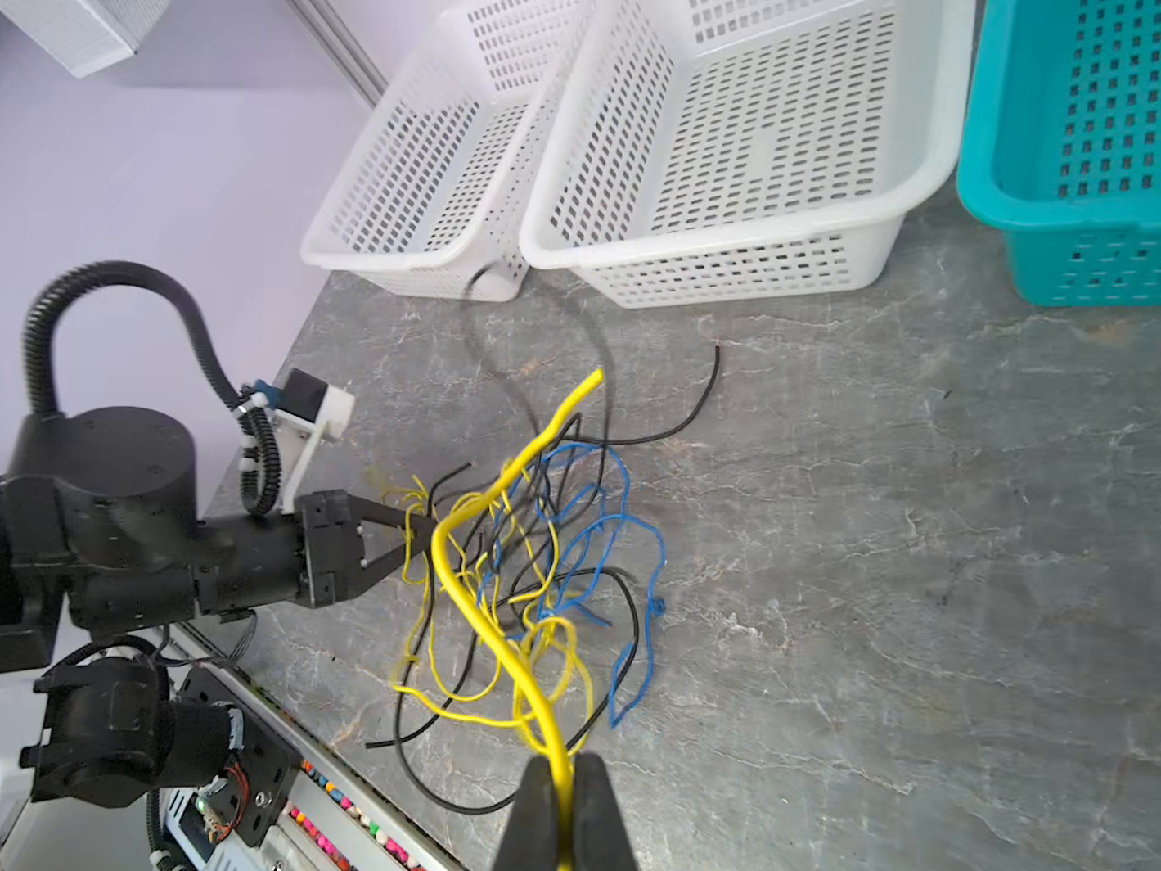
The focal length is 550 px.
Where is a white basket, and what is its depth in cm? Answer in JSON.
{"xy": [756, 131], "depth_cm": 46.2}
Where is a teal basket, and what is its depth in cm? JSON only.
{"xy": [1149, 151], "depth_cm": 31.4}
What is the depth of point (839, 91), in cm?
43.5
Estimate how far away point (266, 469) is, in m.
0.337
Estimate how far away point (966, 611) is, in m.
0.280
